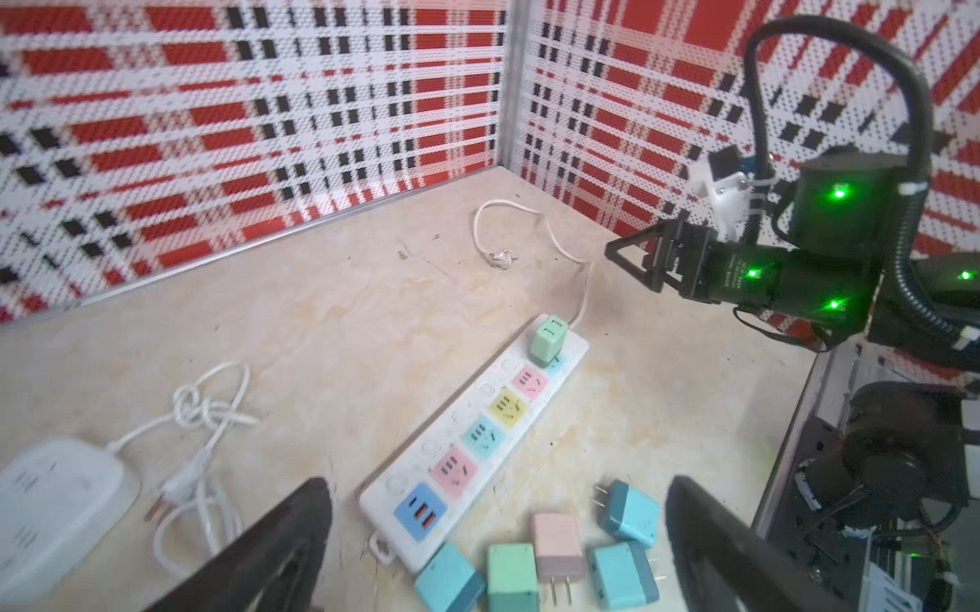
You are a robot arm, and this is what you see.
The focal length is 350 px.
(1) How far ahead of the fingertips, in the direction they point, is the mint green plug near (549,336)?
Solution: ~26.7cm.
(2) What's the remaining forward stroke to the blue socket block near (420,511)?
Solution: ~12.7cm.
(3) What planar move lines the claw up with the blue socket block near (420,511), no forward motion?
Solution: Left: 6.5cm / down: 19.8cm.
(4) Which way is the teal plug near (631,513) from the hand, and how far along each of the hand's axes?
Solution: Right: 12.6cm / down: 22.0cm / forward: 14.0cm.
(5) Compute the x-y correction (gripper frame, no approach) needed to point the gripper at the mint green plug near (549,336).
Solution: Right: 6.1cm / down: 12.0cm.
